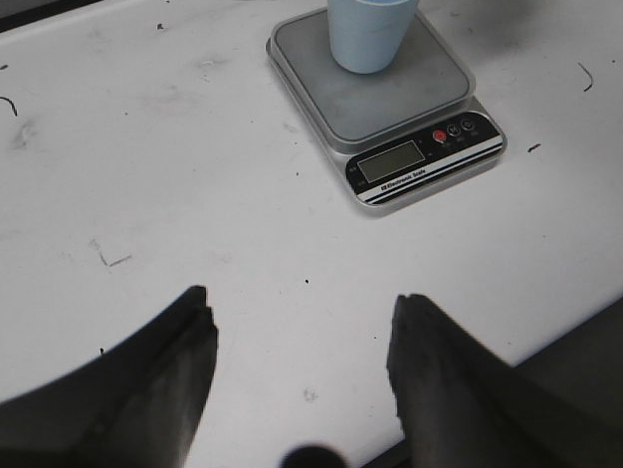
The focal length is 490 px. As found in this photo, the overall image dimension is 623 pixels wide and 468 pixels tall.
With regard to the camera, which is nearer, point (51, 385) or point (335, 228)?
point (51, 385)

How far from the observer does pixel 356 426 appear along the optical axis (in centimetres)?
33.3

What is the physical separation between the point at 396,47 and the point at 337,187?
125 mm

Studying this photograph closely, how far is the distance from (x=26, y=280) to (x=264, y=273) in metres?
0.175

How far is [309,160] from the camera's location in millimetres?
420

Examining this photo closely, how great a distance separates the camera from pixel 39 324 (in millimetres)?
353

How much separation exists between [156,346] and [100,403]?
0.019 metres

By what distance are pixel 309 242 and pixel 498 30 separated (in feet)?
1.014

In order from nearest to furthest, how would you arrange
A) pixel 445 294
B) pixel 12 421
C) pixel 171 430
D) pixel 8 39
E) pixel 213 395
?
pixel 12 421 < pixel 171 430 < pixel 213 395 < pixel 445 294 < pixel 8 39

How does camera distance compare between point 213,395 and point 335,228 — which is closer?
point 213,395

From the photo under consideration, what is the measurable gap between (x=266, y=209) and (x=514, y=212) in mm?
205

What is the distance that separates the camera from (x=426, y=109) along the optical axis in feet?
1.327

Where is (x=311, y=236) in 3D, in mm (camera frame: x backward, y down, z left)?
(-390, 2, 0)

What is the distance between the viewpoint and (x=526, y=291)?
0.378 m

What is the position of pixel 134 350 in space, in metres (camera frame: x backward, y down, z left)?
(-0.088, 0.020, 0.031)

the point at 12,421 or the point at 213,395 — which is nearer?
the point at 12,421

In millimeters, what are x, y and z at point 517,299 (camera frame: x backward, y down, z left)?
(-375, 49, -156)

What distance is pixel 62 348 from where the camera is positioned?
34.7 centimetres

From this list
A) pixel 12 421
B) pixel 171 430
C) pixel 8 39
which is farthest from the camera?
pixel 8 39

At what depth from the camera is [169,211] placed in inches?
15.53

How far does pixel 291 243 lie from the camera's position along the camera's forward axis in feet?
1.268

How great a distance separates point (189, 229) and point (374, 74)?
0.203 meters

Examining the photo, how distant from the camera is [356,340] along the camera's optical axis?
1.172 feet
